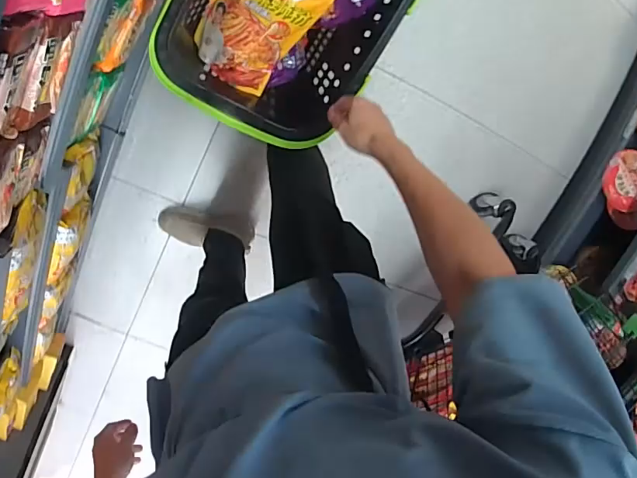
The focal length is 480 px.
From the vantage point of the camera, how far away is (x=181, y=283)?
1.505 meters

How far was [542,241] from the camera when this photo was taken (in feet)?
4.890

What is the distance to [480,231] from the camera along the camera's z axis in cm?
46.1

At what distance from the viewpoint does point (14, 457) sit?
3.755ft

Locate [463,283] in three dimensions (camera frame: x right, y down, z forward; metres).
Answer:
(0.139, 0.045, 0.441)

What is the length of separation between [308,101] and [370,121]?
30.9 cm

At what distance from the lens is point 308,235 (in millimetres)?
659

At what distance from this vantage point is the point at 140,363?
1730mm

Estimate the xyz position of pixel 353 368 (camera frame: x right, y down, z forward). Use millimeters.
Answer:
(41, 138, 496)

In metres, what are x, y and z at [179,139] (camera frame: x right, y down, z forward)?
(-0.381, -0.273, 1.248)

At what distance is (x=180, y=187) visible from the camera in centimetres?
133.3

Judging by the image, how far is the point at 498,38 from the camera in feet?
4.007

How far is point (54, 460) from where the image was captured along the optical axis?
6.780 feet
